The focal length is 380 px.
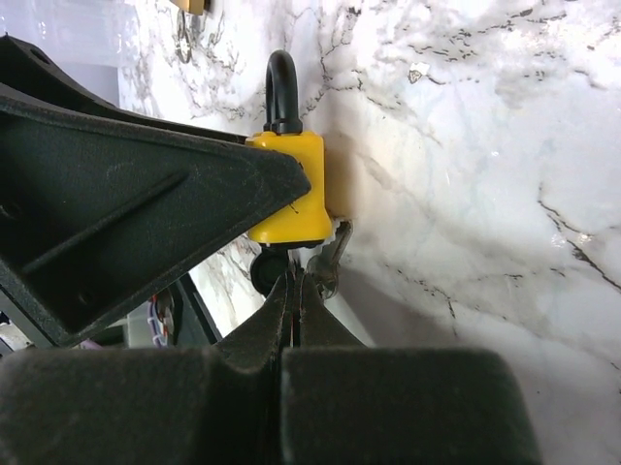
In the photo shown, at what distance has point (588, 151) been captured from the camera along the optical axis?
76 mm

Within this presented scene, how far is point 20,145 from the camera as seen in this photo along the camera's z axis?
0.325 ft

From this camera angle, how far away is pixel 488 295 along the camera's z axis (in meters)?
0.099

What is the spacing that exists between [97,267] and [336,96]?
9.9 cm

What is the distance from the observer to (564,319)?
0.275 ft

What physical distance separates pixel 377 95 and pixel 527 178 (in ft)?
0.184

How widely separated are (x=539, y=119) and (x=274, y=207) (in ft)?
0.235

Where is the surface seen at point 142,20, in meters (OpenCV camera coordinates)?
(-0.175, -0.220, 0.387)

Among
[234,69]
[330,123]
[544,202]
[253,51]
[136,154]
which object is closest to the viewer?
[544,202]

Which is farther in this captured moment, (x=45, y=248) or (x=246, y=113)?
(x=246, y=113)

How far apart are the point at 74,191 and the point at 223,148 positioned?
0.139ft

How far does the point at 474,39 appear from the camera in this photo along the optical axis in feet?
0.306

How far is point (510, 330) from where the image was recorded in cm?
9.5

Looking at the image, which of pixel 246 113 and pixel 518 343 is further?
pixel 246 113

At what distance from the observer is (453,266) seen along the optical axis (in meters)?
0.107

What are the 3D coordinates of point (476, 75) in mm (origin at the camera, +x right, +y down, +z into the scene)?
(41, -40, 94)

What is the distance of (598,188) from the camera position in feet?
0.247
